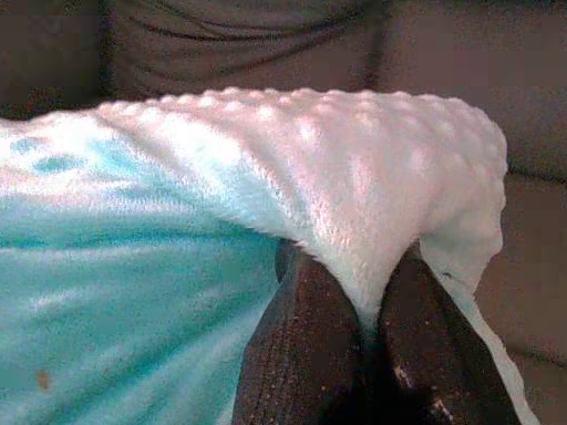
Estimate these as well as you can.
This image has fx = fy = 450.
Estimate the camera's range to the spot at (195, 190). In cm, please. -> Around 9.9 cm
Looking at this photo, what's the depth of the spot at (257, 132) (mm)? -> Around 106 mm
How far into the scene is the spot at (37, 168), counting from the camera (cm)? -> Around 12.0 cm
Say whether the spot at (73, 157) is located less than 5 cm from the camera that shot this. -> No
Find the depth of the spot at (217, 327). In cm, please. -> Around 10.2 cm
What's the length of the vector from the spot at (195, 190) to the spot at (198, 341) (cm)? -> Around 3.4 cm
